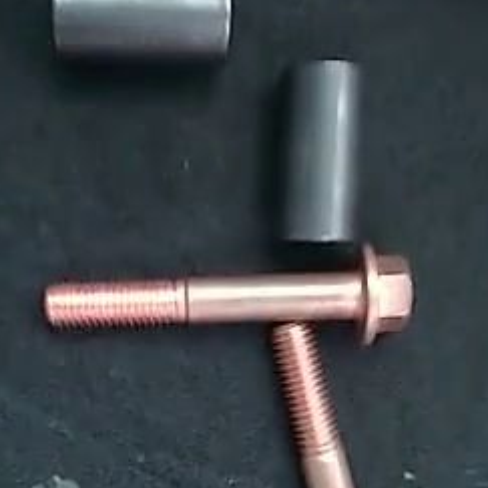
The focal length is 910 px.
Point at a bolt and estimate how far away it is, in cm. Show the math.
Pixel: (374, 294)
Endpoints: (45, 295), (412, 295)
Span in the image = 412 - 45 = 367 px
Physical span ≈ 7.9 cm
Depth = focal length · physical span / span in the image = 910 · 7.9 / 367 = 19.6 cm
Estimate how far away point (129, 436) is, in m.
0.213
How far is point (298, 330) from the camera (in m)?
0.200
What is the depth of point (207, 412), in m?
0.211
